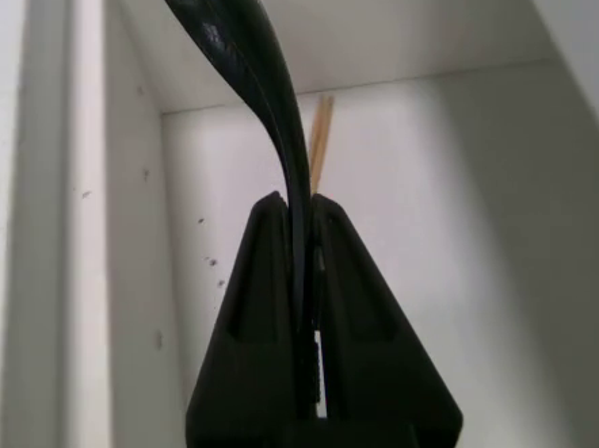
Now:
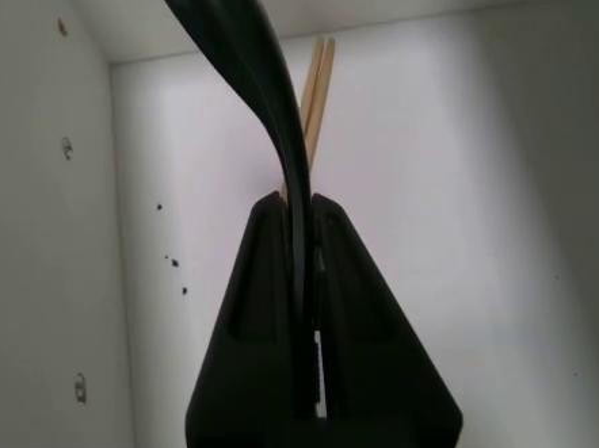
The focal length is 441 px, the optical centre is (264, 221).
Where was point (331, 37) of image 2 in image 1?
[330, 94]
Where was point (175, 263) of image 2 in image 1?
[213, 263]
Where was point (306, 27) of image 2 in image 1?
[310, 86]
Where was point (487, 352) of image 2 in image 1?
[450, 327]
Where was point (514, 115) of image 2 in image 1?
[469, 153]
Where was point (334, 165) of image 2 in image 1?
[334, 190]
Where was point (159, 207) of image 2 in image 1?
[200, 221]
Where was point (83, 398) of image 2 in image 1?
[160, 346]
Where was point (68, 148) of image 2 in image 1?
[146, 172]
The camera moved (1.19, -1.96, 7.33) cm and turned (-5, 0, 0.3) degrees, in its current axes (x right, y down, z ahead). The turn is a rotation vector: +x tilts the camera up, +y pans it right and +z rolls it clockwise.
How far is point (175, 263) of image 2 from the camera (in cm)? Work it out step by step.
Same point in image 1: (213, 263)
Lens distortion: small
With the camera's turn undone = (213, 263) rotated by (5, 0, -0.3) degrees = (213, 225)
Disparity in x = 213 - 175 = 38 px
Pixels from centre = 213 - 264 = -51 px
Depth = (focal length * move right - pixels from centre * move ahead) / disparity = (441 * 1.19 - (-51) * 7.33) / 38 = (524.79 - (-373.83)) / 38 = 898.62 / 38 = 23.6 cm
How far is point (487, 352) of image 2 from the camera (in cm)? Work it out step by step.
Same point in image 1: (450, 327)
Lens distortion: small
With the camera's turn undone = (450, 327) rotated by (5, 0, -0.3) degrees = (447, 286)
Disparity in y = 286 - 352 = -66 px
Pixels from centre = 286 - 221 = 65 px
Depth = (focal length * move down - pixels from centre * move ahead) / disparity = (441 * (-1.96) - 65 * 7.33) / (-66) = (-864.36 - 476.45) / (-66) = -1340.81 / (-66) = 20.3 cm
